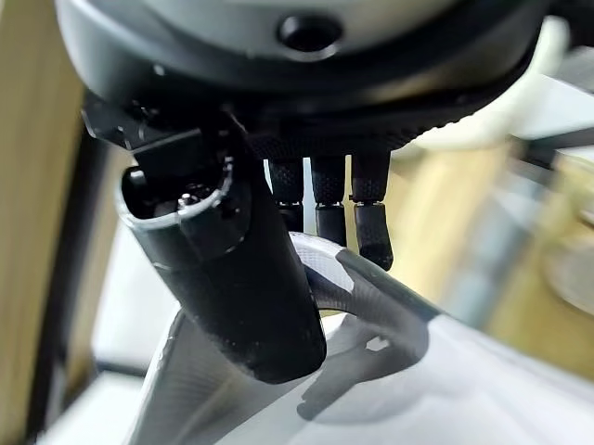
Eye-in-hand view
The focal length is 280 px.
the spot at (255, 68) distance from viewpoint (cm) ... 4.8
the spot at (133, 31) or the spot at (196, 369) farther away ... spot at (196, 369)
the spot at (91, 18) z distance from camera (cm) ... 4.2
the spot at (415, 338) depth estimate (cm) ... 7.8
true distance the spot at (133, 31) to the spot at (415, 338) (cm) ... 9.1
the spot at (376, 213) z distance from camera (cm) ... 14.7
depth reading for the spot at (367, 95) (cm) ... 5.5
dist the spot at (376, 213) to the spot at (196, 369) (cm) ... 10.8
